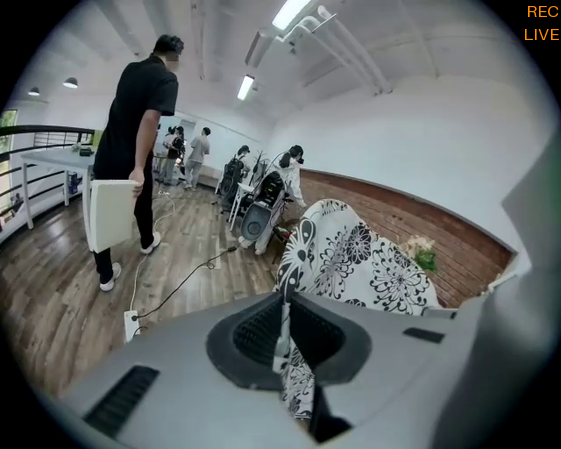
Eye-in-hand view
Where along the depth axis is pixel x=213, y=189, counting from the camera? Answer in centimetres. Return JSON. {"value_cm": 396}
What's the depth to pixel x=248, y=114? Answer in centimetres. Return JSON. {"value_cm": 343}
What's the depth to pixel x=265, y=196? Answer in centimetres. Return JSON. {"value_cm": 162}
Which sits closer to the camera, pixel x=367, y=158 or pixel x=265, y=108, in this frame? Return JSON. {"value": "pixel x=367, y=158"}
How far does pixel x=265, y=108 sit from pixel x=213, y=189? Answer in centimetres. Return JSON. {"value_cm": 307}
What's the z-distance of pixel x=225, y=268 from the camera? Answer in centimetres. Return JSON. {"value_cm": 131}
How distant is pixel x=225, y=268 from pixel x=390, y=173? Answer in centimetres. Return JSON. {"value_cm": 193}
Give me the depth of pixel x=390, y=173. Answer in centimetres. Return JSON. {"value_cm": 104}
